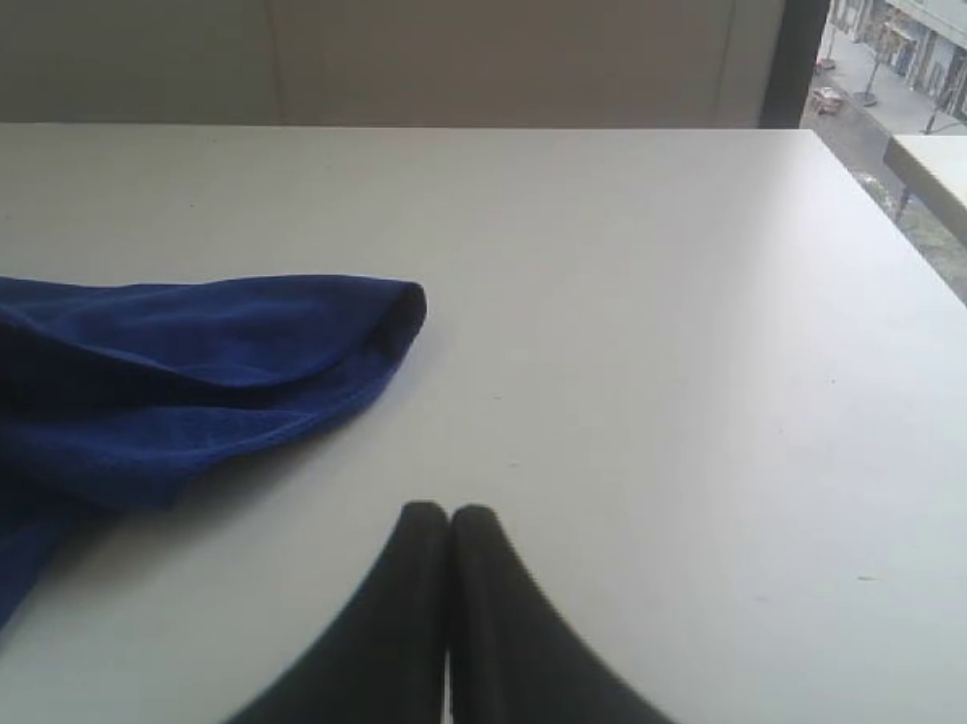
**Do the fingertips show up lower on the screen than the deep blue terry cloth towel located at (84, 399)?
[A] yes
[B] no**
A

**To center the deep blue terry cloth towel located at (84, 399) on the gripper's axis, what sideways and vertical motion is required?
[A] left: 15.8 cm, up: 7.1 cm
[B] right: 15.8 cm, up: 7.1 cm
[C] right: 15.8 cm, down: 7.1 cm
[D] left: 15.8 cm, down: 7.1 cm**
D

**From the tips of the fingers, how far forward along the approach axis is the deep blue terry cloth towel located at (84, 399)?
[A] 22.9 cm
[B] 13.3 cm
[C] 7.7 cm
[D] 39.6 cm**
A

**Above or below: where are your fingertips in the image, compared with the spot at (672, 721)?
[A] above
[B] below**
A

